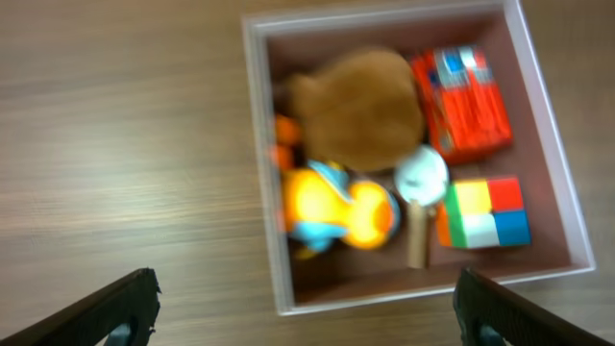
0.2m wide hole, the plush at column 356, row 109 pass or not
Answer yes or no. Yes.
In three-dimensional space, how far apart are the cube at column 481, row 219 and the plush at column 356, row 109? Approximately 0.124m.
camera to the plush at column 356, row 109 distance pls Approximately 0.217m.
